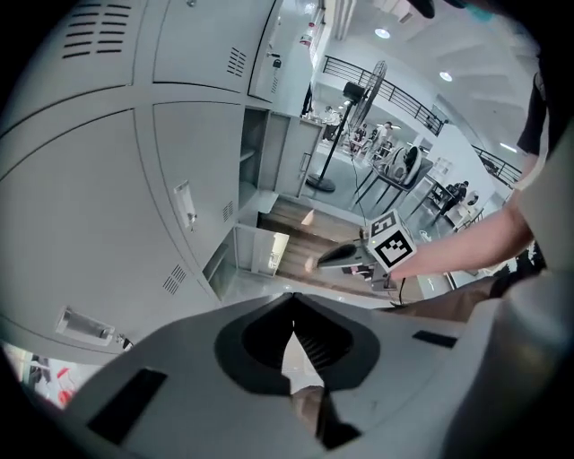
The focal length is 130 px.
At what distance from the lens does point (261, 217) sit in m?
1.07

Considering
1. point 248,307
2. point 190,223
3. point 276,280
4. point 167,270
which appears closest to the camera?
point 248,307

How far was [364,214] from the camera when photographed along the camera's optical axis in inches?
54.50

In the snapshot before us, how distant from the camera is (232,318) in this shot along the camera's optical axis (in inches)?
2.53

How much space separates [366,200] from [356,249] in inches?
66.19

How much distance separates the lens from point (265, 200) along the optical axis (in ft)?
2.94

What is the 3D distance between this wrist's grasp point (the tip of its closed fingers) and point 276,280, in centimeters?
88.7

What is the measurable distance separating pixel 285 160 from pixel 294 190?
0.596 ft

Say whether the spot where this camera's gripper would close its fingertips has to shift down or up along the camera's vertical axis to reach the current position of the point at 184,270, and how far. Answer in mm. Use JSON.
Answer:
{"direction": "down", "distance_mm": 59}

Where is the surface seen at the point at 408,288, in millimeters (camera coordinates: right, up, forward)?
(1226, -620, 1070)

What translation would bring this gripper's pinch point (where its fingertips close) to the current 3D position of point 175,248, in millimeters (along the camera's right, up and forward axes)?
(-269, 7, 144)

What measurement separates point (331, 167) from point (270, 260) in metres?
2.09

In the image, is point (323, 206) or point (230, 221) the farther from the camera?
point (323, 206)

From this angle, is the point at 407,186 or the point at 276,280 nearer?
the point at 276,280

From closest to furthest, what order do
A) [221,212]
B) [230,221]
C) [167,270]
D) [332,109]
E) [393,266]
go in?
[393,266] < [167,270] < [221,212] < [230,221] < [332,109]

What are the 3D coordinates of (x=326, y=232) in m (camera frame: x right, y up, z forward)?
(0.320, -0.036, 1.149)

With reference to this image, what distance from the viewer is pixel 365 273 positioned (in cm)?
24.2

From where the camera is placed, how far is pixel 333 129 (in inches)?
163.44

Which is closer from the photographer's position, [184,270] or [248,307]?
[248,307]

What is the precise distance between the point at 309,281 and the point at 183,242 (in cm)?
87.0

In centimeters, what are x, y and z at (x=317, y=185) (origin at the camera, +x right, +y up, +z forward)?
(31.2, 48.4, 145.7)

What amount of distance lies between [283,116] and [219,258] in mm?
771

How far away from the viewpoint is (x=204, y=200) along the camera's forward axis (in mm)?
320

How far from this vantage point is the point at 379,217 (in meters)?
0.25

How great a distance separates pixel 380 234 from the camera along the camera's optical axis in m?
0.20

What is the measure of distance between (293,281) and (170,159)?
0.96m

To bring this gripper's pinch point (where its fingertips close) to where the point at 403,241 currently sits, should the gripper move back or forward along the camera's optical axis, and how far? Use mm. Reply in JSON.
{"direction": "forward", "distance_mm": 73}
